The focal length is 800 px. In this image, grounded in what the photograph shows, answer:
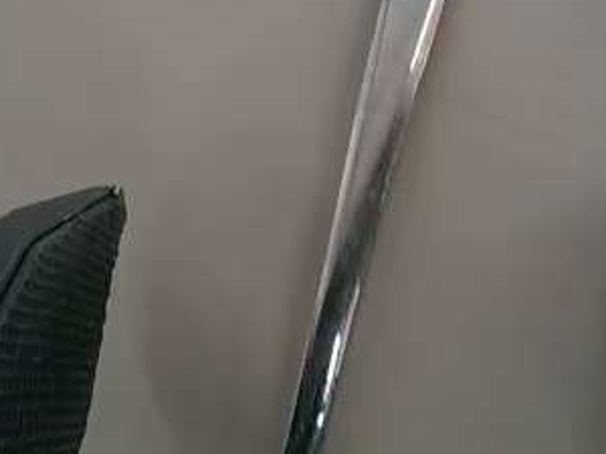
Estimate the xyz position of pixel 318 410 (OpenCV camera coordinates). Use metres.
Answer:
(0.002, 0.022, 0.099)

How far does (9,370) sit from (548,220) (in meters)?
0.068

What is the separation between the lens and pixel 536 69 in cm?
11.0

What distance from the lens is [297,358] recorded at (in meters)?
0.105

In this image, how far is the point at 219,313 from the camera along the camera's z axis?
4.23 inches

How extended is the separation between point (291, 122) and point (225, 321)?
30mm

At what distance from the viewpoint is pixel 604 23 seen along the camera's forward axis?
0.361 feet

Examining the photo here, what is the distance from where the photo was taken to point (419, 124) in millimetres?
110

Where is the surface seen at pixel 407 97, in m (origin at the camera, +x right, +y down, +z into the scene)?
(0.014, -0.018, 0.108)

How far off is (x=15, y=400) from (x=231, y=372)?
0.039 metres

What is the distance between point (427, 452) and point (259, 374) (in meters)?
0.023

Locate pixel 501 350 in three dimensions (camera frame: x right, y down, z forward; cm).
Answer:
(2.5, 1.5, 10.0)

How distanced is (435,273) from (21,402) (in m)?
0.053

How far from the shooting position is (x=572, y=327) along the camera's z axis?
0.100m

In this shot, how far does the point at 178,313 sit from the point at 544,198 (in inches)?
1.98

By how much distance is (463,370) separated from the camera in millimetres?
99

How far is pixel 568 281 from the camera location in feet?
0.332

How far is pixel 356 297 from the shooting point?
0.102m
